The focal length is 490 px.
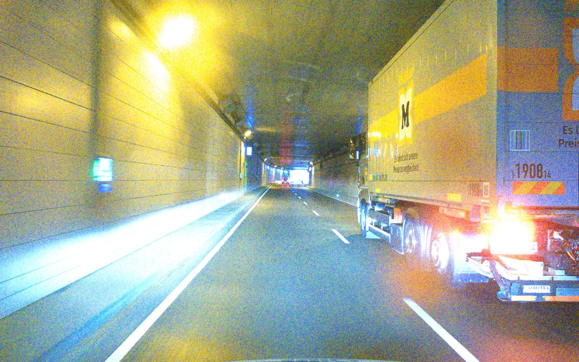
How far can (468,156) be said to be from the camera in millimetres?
6053

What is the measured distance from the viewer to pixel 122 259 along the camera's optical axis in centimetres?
786

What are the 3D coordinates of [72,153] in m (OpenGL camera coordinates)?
(-2.65, 0.28, -5.82)

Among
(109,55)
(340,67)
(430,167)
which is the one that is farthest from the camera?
(340,67)

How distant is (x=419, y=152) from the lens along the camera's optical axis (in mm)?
8188

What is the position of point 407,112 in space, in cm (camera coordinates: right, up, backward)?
(203, 113, -872)

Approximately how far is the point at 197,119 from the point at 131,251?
6.86 meters

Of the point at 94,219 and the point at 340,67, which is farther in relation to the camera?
the point at 340,67

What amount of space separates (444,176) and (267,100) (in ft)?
47.3

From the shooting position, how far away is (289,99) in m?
20.2

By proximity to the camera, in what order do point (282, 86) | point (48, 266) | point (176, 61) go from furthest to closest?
point (282, 86), point (176, 61), point (48, 266)

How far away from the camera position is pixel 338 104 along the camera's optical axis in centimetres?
2127

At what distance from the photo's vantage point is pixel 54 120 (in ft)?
17.6

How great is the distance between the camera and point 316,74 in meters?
15.3

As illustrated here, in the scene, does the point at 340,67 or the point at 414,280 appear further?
the point at 340,67

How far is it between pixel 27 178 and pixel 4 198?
0.39 meters

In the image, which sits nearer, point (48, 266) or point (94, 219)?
point (48, 266)

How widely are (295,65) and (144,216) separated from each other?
6.87 metres

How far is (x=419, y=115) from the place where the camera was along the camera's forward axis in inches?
319

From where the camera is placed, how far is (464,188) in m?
6.13

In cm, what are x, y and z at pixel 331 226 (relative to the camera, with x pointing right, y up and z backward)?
(123, -154, -1623)

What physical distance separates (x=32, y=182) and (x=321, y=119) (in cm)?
2196

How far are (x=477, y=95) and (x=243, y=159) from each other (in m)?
28.2
